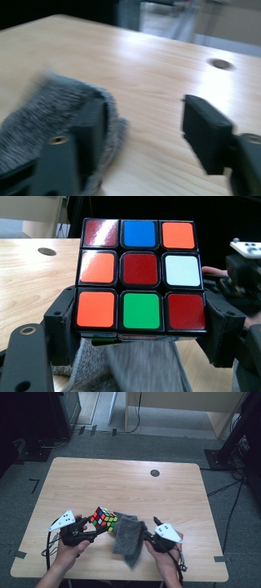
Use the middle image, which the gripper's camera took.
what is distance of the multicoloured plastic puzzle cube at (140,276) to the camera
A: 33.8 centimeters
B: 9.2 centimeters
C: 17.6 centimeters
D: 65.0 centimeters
B: 9.2 centimeters
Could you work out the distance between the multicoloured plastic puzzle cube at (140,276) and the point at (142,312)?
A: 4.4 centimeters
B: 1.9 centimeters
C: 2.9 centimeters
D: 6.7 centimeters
B: 1.9 centimeters
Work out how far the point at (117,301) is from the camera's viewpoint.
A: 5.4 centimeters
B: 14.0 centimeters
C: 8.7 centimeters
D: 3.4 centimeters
C: 8.7 centimeters
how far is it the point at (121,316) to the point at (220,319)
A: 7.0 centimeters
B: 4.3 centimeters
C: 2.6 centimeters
B: 4.3 centimeters
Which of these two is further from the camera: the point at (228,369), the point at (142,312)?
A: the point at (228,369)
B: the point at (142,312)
A: the point at (228,369)
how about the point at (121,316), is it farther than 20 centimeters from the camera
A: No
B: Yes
A: No
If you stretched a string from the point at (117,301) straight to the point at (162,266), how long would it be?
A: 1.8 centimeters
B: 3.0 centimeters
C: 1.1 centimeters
B: 3.0 centimeters
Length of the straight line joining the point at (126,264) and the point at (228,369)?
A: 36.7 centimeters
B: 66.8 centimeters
A: 36.7 centimeters
